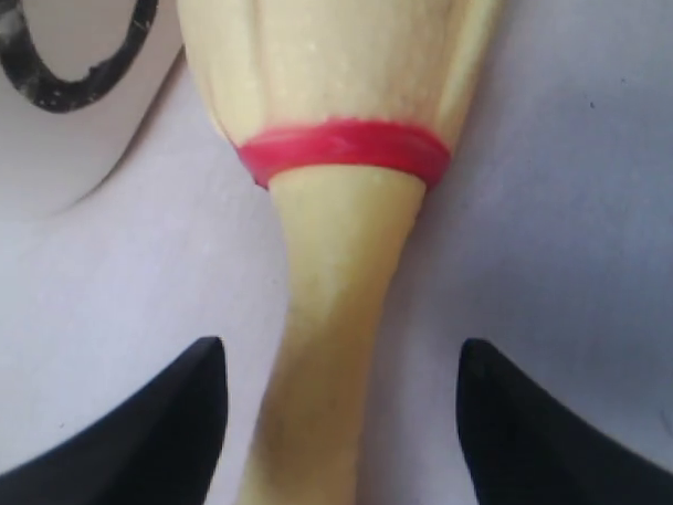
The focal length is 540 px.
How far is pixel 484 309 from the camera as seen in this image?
15.1 cm

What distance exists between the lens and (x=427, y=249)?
15.9 centimetres

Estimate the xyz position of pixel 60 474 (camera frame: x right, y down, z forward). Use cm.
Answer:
(-3.4, 2.7, 6.9)

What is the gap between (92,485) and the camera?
66 mm

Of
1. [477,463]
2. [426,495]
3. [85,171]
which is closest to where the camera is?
[477,463]

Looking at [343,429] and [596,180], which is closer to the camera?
[343,429]

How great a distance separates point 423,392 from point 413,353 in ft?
0.035

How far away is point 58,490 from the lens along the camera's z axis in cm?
6.5

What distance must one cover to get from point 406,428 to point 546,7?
134mm

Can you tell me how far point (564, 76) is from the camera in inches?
6.38

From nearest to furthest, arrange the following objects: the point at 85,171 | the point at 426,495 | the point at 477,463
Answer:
the point at 477,463
the point at 426,495
the point at 85,171

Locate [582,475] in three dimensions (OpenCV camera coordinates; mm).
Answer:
(31, 28, 70)

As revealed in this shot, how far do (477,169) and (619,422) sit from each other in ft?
0.250

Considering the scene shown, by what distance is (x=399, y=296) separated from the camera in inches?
6.22

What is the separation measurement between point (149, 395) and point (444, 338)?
86 mm

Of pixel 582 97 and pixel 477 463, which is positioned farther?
pixel 582 97

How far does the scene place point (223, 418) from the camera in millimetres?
118

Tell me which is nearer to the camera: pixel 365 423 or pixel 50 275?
pixel 365 423

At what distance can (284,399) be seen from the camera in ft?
0.383

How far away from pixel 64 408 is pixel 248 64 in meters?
0.127

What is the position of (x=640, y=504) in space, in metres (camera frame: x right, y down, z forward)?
(0.034, 0.028, 0.063)

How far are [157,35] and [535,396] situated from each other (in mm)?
152

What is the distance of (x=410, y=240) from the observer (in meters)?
0.161
